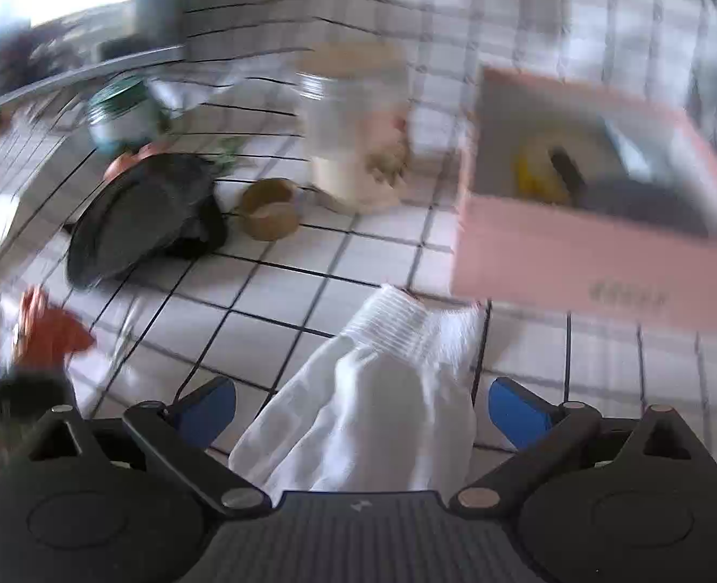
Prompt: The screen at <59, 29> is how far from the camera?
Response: 32.7 centimetres

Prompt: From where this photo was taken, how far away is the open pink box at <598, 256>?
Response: 18.0 centimetres

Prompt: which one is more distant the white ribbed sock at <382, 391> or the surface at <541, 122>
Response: the surface at <541, 122>

